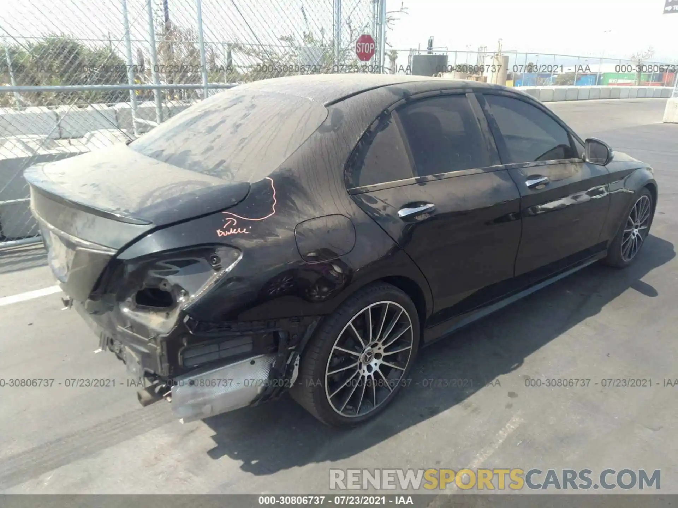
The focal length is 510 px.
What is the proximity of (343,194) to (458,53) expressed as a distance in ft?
81.8

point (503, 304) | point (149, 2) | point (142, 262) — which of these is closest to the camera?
point (142, 262)

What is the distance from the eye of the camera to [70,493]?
241 centimetres

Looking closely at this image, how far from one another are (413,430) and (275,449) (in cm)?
77

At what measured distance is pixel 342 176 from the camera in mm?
2646

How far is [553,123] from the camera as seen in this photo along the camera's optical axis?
4.01 metres

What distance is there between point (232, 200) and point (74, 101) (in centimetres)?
479

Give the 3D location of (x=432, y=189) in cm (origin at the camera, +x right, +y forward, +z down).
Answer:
(55, 299, -38)

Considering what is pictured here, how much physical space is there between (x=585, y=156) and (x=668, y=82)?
136 ft

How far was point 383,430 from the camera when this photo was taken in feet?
9.41

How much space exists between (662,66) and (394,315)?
4288 cm

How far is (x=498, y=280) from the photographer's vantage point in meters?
3.53

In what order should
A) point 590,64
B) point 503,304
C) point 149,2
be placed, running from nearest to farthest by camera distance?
point 503,304
point 149,2
point 590,64

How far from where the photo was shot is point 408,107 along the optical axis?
9.97 ft

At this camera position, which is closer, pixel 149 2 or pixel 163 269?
pixel 163 269

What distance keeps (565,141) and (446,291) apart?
1.83 metres

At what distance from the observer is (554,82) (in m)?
30.2

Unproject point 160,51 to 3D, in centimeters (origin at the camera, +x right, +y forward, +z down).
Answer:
(-241, 693, -273)

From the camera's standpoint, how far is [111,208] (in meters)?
2.26

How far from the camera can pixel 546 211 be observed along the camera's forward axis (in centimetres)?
367

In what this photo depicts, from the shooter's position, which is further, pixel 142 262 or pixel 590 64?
pixel 590 64

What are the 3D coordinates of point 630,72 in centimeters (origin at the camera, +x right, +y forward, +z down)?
(1955, 3444, -1221)

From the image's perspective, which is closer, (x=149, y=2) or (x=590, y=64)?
(x=149, y=2)
